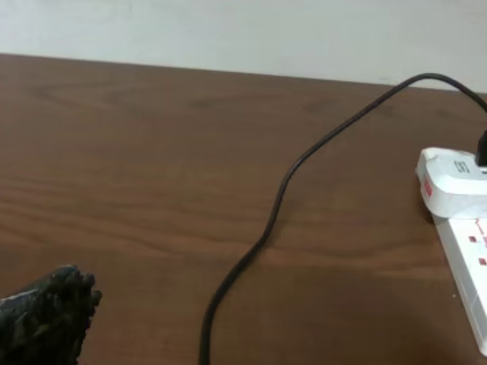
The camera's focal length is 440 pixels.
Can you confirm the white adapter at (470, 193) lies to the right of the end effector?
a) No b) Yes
b)
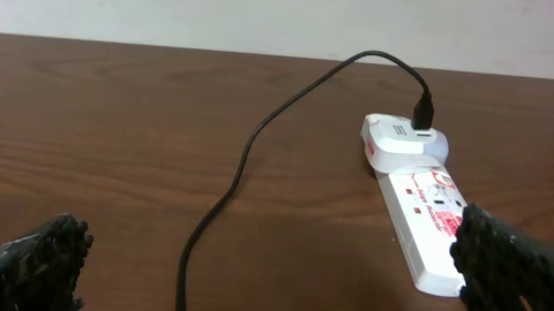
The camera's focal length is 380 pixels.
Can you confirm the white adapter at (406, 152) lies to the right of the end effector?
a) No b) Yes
b)
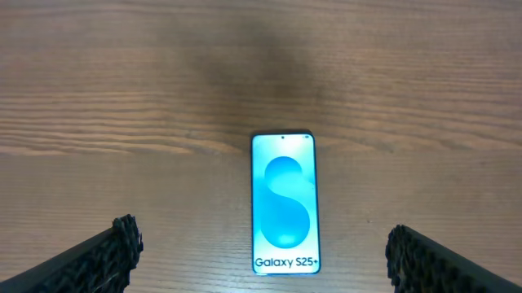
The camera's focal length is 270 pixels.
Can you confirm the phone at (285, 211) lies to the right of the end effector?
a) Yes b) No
a)
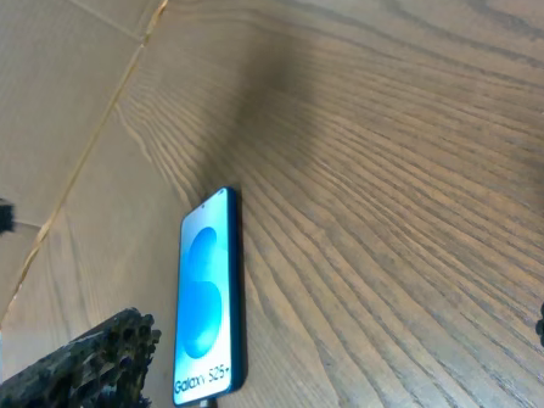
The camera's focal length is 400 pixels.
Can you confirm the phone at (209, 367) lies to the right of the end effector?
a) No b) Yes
a)
